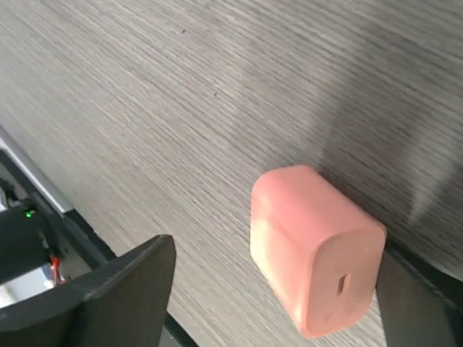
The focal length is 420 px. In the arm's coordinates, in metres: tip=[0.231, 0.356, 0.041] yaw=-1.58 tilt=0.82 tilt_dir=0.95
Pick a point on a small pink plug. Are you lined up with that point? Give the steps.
Small pink plug: pixel (316, 250)
Where the gripper would land if it went straight down: (271, 246)
Offset right in the picture ≈ 0.026 m
Offset up in the picture ≈ 0.014 m
Picture right, in the arm's axes = (cos(yaw), sin(yaw)) = (cos(-1.58), sin(-1.58)) = (-0.009, -1.000)
Picture up, in the arm's axes = (-sin(yaw), cos(yaw)) = (1.000, -0.009)
Move = offset right × picture right + offset up × picture up = 0.026 × (-0.009, -1.000) + 0.014 × (1.000, -0.009) = (0.014, -0.026) m
Goal = tip + move = (0.231, 0.356) + (0.014, -0.026) = (0.245, 0.330) m
Distance to move = √(0.014² + (-0.026)²) = 0.030 m
Lined up (within 0.02 m)? 0.030 ≥ 0.02, so no
